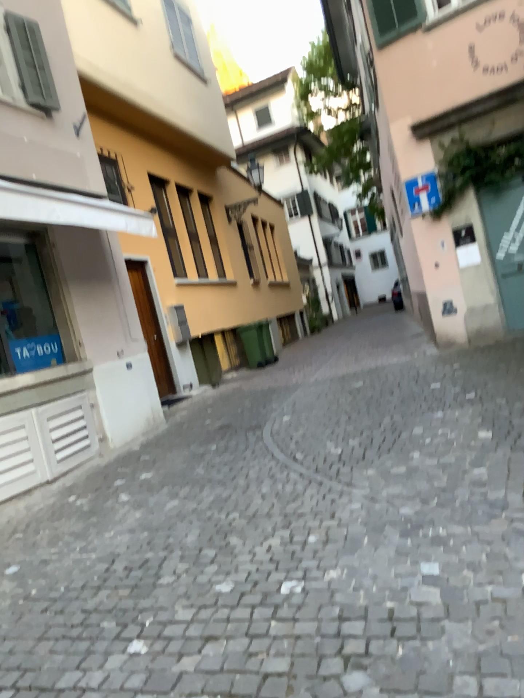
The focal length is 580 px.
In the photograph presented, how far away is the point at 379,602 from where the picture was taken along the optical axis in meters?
2.46

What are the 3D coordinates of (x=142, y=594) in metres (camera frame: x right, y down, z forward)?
(-0.60, 1.29, 2.93)

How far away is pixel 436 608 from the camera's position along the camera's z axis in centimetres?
235

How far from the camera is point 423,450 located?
13.7 ft

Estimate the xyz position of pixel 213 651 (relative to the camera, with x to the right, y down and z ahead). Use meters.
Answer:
(-0.19, 1.22, 2.27)

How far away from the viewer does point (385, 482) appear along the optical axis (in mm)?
3816

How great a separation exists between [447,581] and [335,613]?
52cm

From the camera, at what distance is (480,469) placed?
3.57 m

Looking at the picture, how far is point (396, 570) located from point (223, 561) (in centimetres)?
93

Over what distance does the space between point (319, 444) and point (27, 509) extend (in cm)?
245

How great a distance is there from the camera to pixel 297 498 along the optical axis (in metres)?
3.87

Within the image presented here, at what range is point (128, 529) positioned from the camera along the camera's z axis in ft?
12.6

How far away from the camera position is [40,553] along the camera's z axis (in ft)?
12.1

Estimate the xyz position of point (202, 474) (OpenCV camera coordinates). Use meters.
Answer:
(-0.47, 1.06, 4.61)

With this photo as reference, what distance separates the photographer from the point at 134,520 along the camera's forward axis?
397cm

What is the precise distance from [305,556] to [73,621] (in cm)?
118
